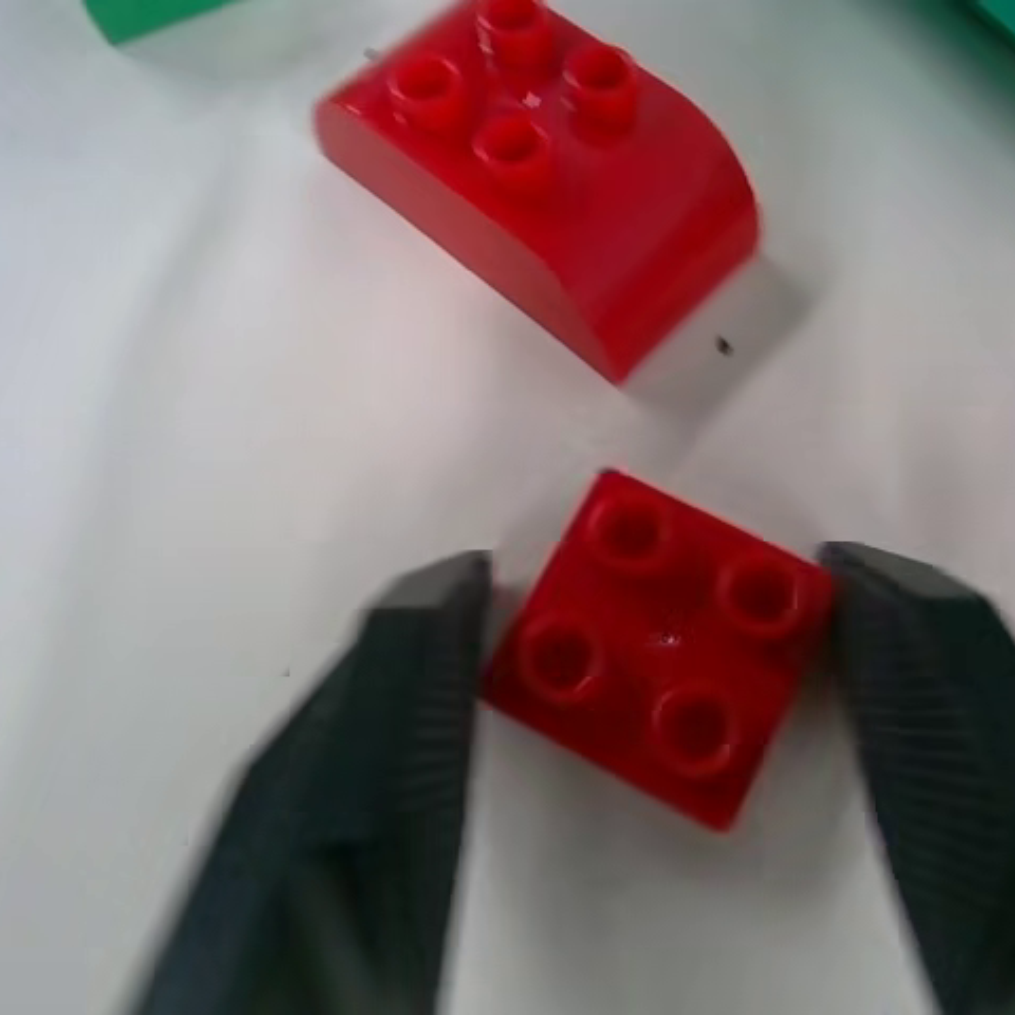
Question: How about the small square red block at pixel (662,646), does it exceed 0.05 m across?
Answer: no

Question: From this vantage point, how far off is the small square red block at pixel (662,646)? Reply in plain English.
Answer: The photo places the small square red block at pixel (662,646) at a depth of 0.092 m.

